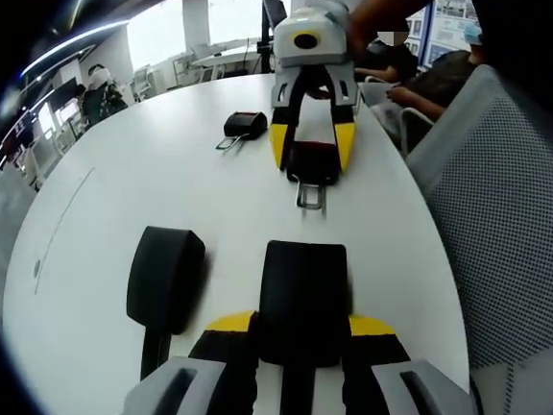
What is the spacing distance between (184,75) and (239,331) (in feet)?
15.698

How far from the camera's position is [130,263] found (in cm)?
15.1

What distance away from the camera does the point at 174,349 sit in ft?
0.343

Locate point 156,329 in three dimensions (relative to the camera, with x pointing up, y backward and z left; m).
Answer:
(-0.076, -0.098, 0.080)

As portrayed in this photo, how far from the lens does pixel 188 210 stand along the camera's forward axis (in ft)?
0.608

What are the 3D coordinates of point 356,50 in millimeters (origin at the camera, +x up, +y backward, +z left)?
(196, -180, -90)

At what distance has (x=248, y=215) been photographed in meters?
0.176

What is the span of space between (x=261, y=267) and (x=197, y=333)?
0.226 feet

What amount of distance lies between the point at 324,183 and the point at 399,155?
12.8cm

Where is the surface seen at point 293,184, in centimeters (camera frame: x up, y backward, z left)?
(2.2, -19.6, -1.6)

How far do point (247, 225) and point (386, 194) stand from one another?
136mm

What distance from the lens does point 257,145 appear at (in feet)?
0.812

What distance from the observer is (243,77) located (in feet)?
1.758

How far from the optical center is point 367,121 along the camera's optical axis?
28.6cm

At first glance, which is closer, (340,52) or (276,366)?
(276,366)

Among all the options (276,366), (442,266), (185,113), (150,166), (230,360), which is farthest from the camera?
(185,113)

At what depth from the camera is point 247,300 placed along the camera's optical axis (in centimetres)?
12.8

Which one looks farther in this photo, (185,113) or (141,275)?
(185,113)

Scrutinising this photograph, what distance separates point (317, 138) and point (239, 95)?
25.7 cm

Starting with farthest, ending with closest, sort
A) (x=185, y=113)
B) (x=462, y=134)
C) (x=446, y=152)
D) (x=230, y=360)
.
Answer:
1. (x=185, y=113)
2. (x=446, y=152)
3. (x=462, y=134)
4. (x=230, y=360)

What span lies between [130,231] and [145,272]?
3.57 inches

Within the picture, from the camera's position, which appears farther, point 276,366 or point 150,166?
point 150,166

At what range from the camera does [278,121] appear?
20.6 cm
